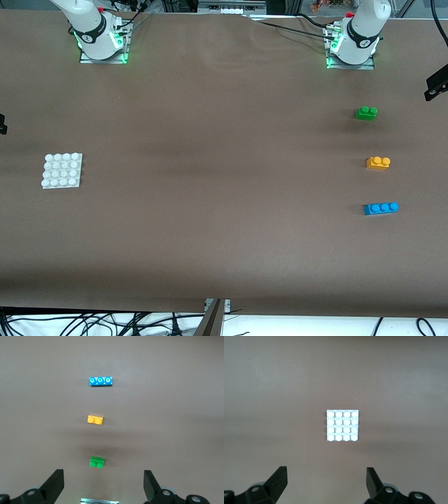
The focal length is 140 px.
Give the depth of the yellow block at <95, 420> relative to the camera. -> I'd say 57.6 centimeters.
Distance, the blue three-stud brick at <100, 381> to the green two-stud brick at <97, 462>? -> About 35.5 centimeters, straight-line.
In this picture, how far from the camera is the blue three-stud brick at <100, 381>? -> I'd say 54.7 centimeters.
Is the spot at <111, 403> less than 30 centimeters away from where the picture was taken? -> No.
